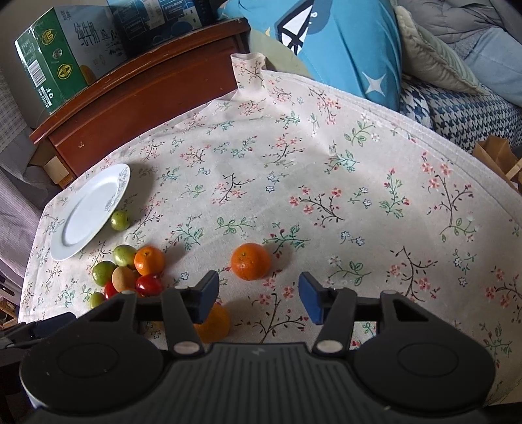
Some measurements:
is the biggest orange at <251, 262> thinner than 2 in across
Yes
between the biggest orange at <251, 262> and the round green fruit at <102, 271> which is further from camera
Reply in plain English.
When the biggest orange at <251, 262> and the round green fruit at <102, 271> are compared by camera distance, the farther is the round green fruit.
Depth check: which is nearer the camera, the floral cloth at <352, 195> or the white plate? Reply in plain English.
Of the floral cloth at <352, 195> and the white plate, the lower depth value goes to the floral cloth.
